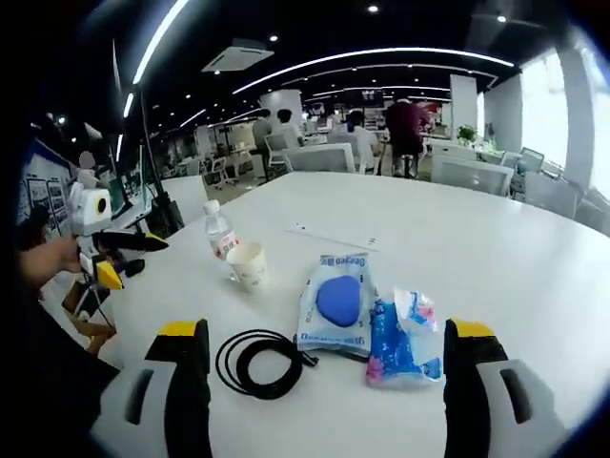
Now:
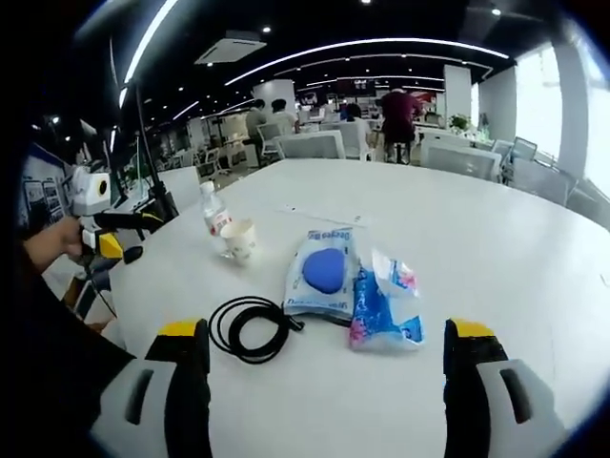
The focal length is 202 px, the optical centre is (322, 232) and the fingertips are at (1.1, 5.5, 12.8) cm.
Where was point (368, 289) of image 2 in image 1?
[387, 324]
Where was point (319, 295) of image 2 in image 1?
[334, 328]
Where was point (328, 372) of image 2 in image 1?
[344, 409]
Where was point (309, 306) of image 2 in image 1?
[324, 343]
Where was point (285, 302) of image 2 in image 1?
[298, 337]
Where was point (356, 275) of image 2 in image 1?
[373, 307]
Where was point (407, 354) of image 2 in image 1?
[424, 389]
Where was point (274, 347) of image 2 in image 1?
[287, 383]
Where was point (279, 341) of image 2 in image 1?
[292, 377]
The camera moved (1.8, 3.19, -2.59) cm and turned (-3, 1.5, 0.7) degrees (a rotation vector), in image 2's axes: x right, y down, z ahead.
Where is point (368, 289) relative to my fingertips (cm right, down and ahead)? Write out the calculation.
Match in image 1: (387, 324)
Lens distortion: too large to triangulate
Depth ≈ 29.8 cm
Right of the camera ≈ 7.1 cm
Down from the camera ≈ 8.8 cm
From the fingertips = (right, down, depth) − fingertips = (7.1, 8.8, 29.8) − (1.1, 5.5, 12.8) = (6.0, 3.3, 17.0) cm
Between the fingers? no
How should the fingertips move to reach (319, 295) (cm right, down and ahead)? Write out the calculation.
Match in image 1: (334, 328)
Lens distortion: too large to triangulate
Depth ≈ 32.5 cm
Right of the camera ≈ -0.4 cm
Down from the camera ≈ 10.4 cm
From the fingertips = (right, down, depth) − fingertips = (-0.4, 10.4, 32.5) − (1.1, 5.5, 12.8) = (-1.5, 4.9, 19.7) cm
Between the fingers? no
